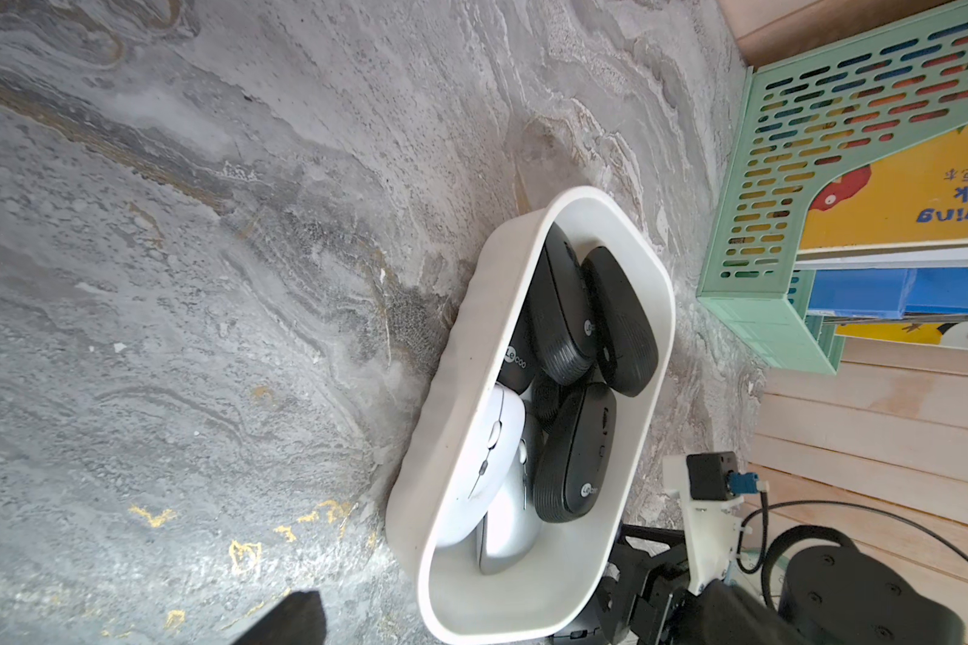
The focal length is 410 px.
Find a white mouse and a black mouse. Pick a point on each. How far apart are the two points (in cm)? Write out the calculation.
White mouse: pixel (494, 440), depth ≈ 22.7 cm
Black mouse: pixel (575, 455), depth ≈ 26.5 cm
Gap across the image ≈ 5.3 cm
Depth gap = 26.5 - 22.7 = 3.8 cm
Straight-line distance = √(gap across the image² + depth gap²) = √(5.3² + 3.8²) = 6.5 cm
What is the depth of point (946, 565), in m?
0.537
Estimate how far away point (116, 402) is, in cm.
15.8
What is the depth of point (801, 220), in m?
0.399
